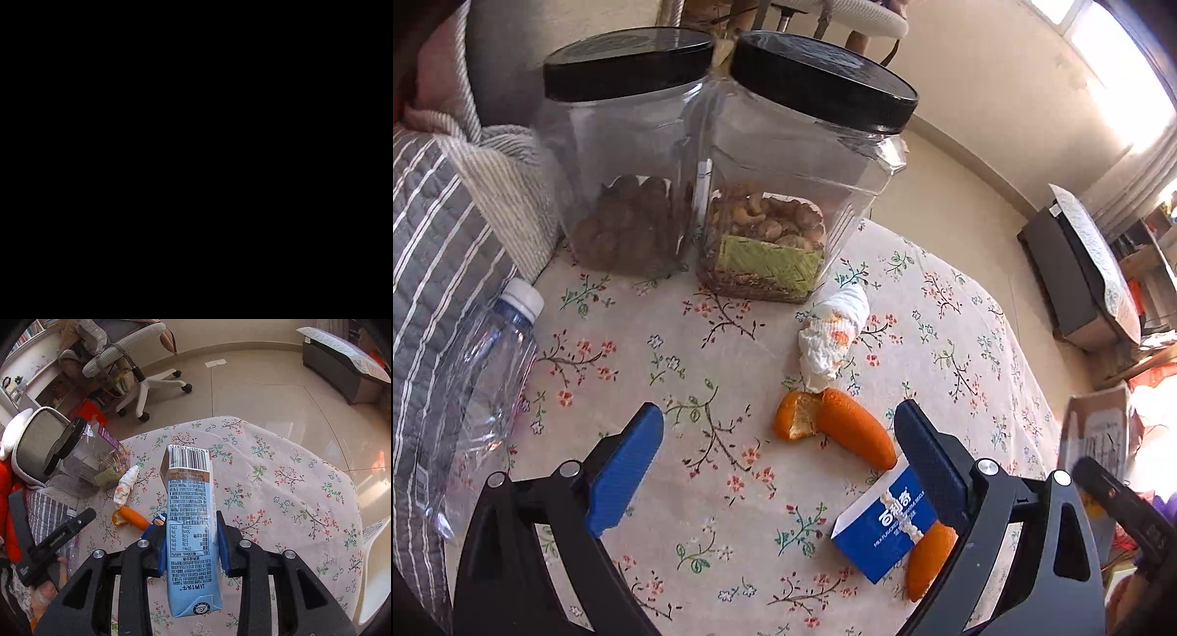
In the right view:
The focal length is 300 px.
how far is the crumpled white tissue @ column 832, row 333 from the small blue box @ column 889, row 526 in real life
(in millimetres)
Approximately 134 mm.
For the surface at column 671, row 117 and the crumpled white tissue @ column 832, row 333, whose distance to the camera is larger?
The crumpled white tissue @ column 832, row 333.
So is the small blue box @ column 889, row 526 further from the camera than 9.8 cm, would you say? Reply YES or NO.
YES.
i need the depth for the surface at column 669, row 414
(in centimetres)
Approximately 16.8 cm.
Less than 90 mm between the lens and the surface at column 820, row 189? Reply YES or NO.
NO.
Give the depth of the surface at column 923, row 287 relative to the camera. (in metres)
Approximately 0.271 m.
